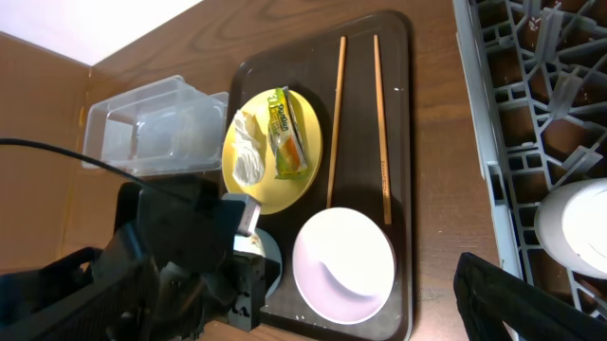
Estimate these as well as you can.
closer to camera (pixel column 124, row 302 vs pixel column 313, row 213): Pixel column 124, row 302
depth reading for pixel column 488, row 314: 8.2 cm
range to pixel column 28, row 62: 82.8 cm
pixel column 122, row 97 z-depth: 58.0 cm
